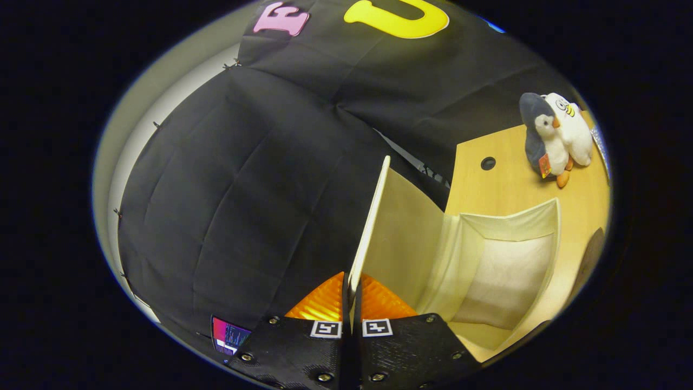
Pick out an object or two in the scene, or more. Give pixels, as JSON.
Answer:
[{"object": "storage box lid", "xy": [373, 227]}, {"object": "white plush toy", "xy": [574, 130]}, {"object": "plush penguin", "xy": [544, 138]}]

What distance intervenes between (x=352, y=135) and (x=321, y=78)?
370 mm

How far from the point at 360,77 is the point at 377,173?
52.9 centimetres

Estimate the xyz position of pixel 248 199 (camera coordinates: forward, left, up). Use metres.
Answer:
(0.653, 0.427, 0.011)

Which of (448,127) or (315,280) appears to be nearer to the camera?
(448,127)

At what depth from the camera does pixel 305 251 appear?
750 millimetres

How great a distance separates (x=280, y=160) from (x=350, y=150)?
0.33 metres

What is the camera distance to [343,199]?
81.3 centimetres

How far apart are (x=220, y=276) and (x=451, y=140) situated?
1.25 metres

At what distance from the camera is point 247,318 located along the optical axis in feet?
1.98

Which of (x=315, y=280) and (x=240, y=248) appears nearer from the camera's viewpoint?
(x=240, y=248)

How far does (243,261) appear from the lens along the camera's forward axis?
635 mm

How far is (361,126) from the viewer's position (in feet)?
2.66

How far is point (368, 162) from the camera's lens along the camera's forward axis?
32.97 inches

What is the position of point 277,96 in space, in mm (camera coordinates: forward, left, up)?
(655, 356, 584)

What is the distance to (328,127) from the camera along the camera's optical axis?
762 millimetres

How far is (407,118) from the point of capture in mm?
677

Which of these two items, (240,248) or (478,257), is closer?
(478,257)
